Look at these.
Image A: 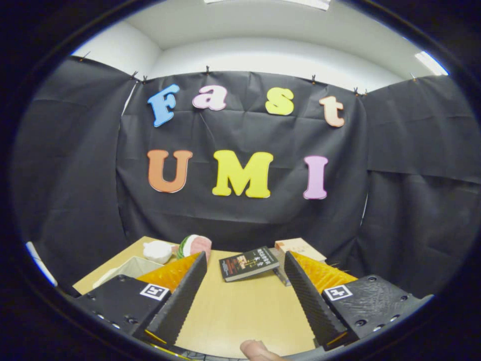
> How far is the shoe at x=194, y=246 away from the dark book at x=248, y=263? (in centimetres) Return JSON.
{"value_cm": 27.0}
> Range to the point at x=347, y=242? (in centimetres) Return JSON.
{"value_cm": 93.6}
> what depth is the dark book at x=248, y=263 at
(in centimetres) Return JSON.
{"value_cm": 63.5}
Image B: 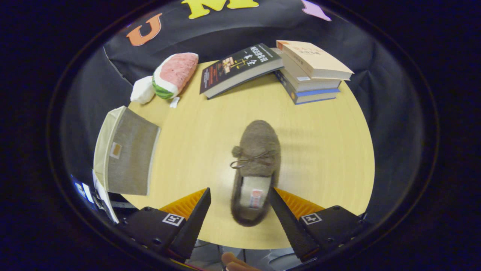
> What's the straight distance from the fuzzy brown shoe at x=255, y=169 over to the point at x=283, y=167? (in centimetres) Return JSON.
{"value_cm": 9.4}
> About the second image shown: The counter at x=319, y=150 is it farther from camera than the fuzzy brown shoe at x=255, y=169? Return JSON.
{"value": true}
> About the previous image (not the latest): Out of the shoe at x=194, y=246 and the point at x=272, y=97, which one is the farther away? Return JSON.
{"value": "point at x=272, y=97"}
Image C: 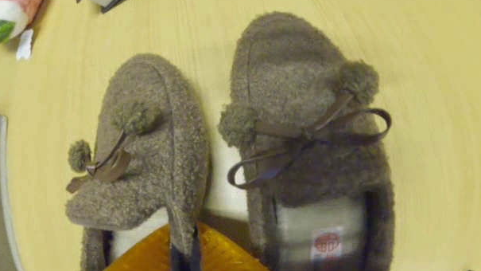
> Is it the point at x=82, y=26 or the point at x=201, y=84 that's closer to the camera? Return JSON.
{"value": "point at x=201, y=84"}
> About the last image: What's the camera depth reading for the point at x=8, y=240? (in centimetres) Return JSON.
{"value_cm": 18.5}
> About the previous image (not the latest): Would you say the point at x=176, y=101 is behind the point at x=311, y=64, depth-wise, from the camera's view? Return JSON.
{"value": true}
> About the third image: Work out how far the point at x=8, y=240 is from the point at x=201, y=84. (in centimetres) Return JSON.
{"value_cm": 31.4}
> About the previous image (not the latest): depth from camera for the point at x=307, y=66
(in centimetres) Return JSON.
{"value_cm": 22.8}
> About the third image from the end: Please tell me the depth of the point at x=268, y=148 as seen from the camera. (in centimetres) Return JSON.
{"value_cm": 97.3}
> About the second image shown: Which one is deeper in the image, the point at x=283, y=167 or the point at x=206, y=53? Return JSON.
{"value": "point at x=206, y=53"}
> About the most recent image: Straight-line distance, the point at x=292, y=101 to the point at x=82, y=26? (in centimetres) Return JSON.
{"value_cm": 27.1}
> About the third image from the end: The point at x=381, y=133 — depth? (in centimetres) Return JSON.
{"value_cm": 77.8}
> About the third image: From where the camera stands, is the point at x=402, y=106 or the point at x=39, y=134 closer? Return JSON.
{"value": "point at x=402, y=106"}
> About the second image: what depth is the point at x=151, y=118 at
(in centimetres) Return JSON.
{"value_cm": 38.1}
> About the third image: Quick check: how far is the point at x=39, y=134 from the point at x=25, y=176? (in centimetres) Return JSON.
{"value_cm": 6.0}
